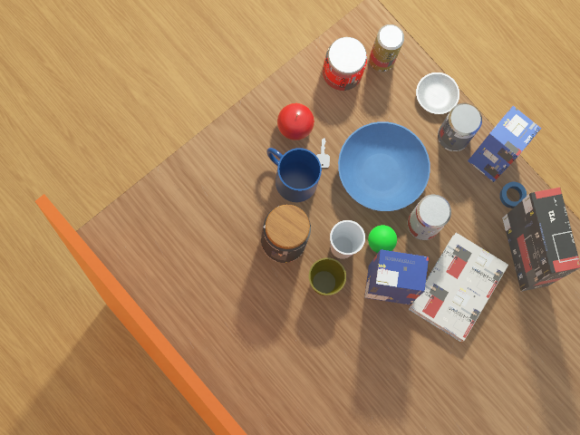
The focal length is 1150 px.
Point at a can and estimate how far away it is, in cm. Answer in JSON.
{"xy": [429, 217], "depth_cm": 217.1}
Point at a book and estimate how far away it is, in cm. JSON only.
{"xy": [459, 287], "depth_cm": 224.0}
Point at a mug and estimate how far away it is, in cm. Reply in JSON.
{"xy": [296, 173], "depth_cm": 229.6}
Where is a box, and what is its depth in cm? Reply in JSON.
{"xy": [396, 277], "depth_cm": 208.9}
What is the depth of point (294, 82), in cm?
234.0
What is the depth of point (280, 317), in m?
2.236
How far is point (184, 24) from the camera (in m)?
3.334
